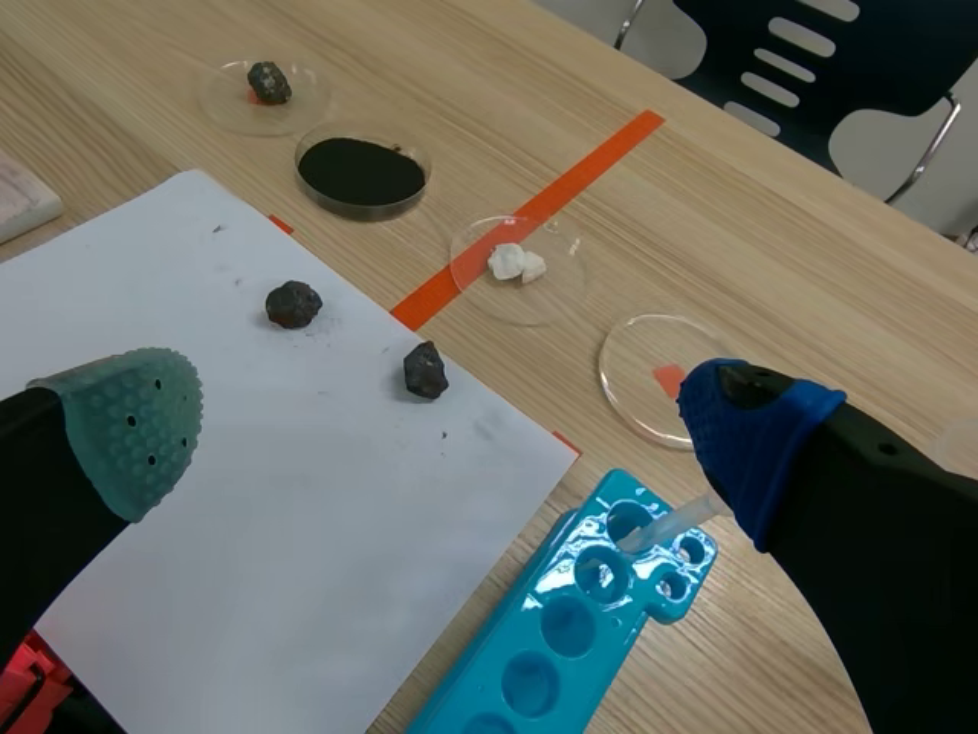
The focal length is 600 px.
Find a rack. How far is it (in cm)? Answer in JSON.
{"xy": [589, 612], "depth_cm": 20.1}
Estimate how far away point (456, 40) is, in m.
0.517
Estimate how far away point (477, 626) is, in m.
0.261
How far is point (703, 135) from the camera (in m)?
0.507
